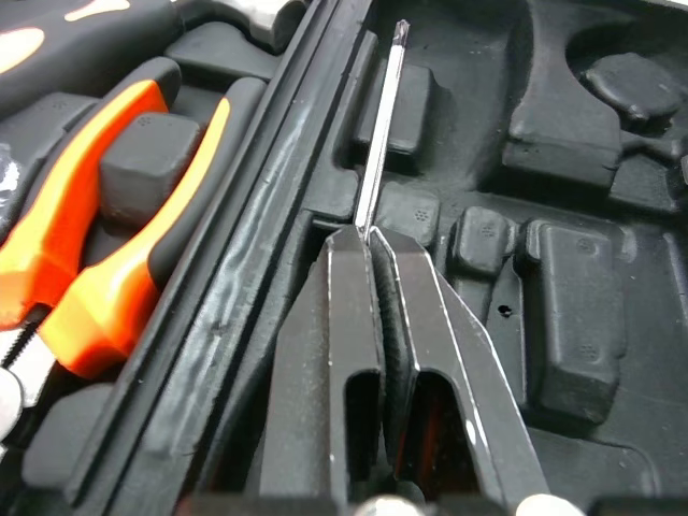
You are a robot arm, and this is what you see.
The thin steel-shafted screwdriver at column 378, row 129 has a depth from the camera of 5.2in.
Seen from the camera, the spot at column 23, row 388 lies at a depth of 3.5in.
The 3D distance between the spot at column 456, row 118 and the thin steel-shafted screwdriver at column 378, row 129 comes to 1.4in.
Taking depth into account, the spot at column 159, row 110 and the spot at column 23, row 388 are 3.5in apart.
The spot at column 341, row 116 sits 4.9in from the camera.
